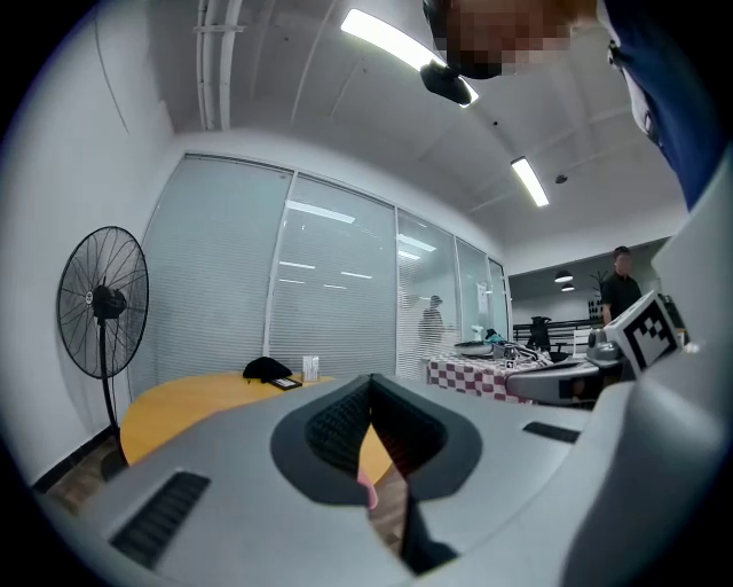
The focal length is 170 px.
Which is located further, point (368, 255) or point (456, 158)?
point (456, 158)

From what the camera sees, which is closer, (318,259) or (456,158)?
(318,259)

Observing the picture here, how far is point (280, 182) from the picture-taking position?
1.23 m

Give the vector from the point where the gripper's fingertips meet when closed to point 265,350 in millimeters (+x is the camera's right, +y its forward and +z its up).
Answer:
(-683, 908, -320)

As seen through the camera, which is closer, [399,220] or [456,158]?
[399,220]

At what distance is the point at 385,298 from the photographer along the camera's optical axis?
61.10 inches

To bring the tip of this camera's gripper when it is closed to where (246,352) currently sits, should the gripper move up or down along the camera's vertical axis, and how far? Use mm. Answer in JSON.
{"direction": "down", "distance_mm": 330}

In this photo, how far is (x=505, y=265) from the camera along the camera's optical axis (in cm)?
346.1

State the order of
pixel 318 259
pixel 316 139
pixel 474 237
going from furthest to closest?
pixel 474 237
pixel 316 139
pixel 318 259

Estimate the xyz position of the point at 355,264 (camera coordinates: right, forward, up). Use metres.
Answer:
(-0.100, 1.455, 0.253)

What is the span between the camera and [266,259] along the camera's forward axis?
111.6cm

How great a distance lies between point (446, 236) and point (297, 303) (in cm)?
209.9

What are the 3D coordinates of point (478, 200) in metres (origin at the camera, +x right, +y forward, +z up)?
(2.417, 3.129, 2.050)

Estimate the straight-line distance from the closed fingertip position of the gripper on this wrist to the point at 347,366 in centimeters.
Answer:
128.9

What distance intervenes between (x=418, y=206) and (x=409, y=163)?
78.7 centimetres

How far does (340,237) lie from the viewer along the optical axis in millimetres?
1424

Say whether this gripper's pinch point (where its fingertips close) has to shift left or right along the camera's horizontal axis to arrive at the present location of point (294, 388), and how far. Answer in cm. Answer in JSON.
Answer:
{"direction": "left", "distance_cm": 35.8}

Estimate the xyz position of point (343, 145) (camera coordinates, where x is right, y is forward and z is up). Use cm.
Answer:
(-27.6, 160.0, 169.3)

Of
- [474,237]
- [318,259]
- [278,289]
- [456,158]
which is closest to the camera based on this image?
[278,289]

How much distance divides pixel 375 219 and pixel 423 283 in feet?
2.78

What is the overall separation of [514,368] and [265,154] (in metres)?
2.63

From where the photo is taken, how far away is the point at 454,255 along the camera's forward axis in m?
2.25

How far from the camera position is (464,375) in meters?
1.18

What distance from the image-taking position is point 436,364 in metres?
1.43

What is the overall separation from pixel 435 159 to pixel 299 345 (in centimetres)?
317.1

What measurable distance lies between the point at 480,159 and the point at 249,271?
3.51 metres

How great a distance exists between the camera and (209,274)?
2.976ft
